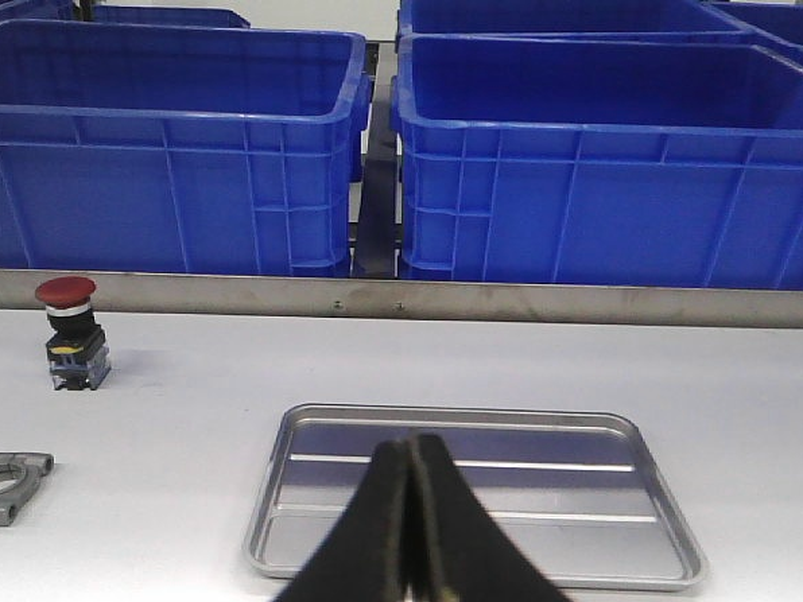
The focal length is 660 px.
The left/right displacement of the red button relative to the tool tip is 0.23 m to the left.
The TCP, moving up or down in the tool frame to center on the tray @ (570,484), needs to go 0.17 m down.
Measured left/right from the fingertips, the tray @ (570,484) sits 0.10 m to the right.
